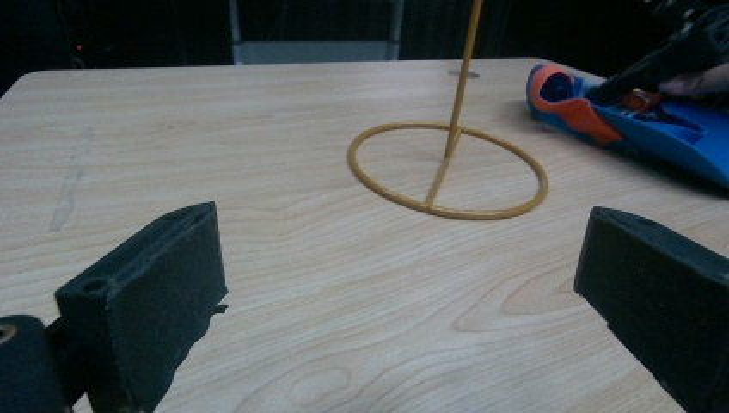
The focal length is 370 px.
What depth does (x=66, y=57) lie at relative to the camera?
1.14m

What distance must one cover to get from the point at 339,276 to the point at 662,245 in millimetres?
145

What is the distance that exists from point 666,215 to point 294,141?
0.29 metres

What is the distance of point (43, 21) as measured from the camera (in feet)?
3.48

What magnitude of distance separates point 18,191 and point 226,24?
1555mm

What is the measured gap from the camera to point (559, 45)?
55.03 inches

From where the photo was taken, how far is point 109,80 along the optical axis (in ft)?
1.40

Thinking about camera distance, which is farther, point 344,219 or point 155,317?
point 344,219

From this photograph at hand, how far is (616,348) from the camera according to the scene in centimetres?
16.8

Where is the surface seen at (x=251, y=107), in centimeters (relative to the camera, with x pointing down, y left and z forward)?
(-10.4, 11.8, 38.8)

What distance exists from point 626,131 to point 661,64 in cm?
8.3

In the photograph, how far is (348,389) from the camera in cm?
14.3

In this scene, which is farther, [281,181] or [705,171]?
[705,171]

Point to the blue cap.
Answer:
[654, 121]

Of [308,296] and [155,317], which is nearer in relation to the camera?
[155,317]

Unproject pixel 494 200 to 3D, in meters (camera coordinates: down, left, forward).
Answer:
(-0.005, -0.093, 0.267)

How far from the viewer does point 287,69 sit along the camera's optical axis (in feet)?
1.71

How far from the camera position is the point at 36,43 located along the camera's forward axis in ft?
3.54
